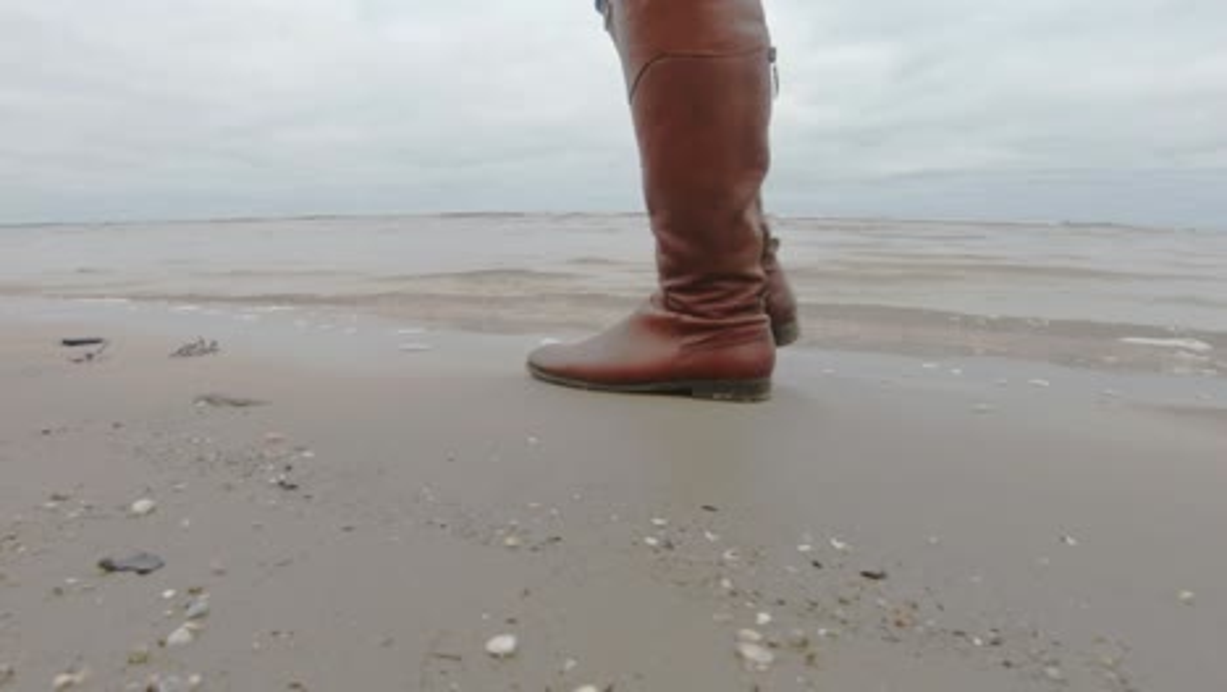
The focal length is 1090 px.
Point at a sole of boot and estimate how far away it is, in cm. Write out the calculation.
Location: (672, 389)
Endpoints: (530, 373), (769, 394)
Size in the image = sqrt((769 - 530)**2 + (394 - 373)**2) = 240 px
Physical size ~ 27.0 cm
Distance = focal length * physical size / size in the image = 1090 * 27.0 / 240 = 122.6 cm
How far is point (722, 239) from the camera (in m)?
1.240
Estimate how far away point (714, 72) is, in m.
1.165
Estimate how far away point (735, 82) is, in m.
1.174
